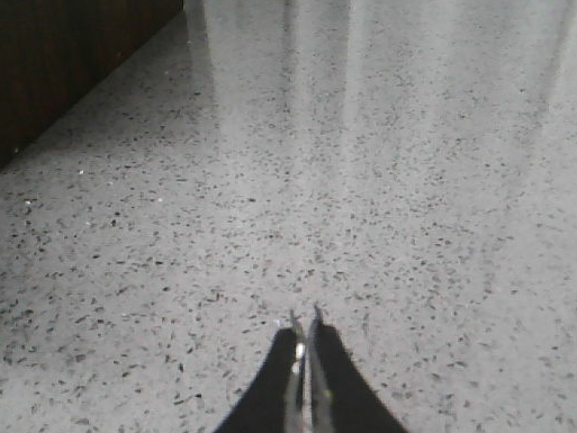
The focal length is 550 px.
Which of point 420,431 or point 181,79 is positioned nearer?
point 420,431

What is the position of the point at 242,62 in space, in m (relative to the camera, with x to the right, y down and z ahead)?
(-0.030, -0.100, 0.360)

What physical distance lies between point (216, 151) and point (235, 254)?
8.1 centimetres

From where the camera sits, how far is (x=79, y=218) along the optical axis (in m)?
0.225

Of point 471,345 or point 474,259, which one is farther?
point 474,259

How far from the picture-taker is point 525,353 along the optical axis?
6.64 inches

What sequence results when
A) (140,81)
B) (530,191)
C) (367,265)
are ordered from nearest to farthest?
(367,265) < (530,191) < (140,81)

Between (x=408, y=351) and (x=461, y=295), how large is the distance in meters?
0.034

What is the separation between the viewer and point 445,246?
0.689ft

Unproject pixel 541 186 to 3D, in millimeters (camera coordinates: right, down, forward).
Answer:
(114, -14, 245)

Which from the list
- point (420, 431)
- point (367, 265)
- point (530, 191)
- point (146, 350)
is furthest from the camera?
point (530, 191)

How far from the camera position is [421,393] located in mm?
157

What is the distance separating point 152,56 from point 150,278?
215mm

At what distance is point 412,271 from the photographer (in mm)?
199

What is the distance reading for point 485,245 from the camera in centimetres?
21.1

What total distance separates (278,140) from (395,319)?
0.127 m

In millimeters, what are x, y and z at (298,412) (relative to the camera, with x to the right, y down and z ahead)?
(2, 29, 83)

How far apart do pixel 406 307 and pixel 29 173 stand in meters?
0.177

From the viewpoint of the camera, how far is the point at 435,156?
0.874 feet

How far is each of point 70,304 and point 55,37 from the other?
0.519 ft

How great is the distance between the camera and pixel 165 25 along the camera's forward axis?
414 millimetres

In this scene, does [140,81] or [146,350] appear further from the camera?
[140,81]

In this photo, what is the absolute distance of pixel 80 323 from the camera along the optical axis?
178 mm
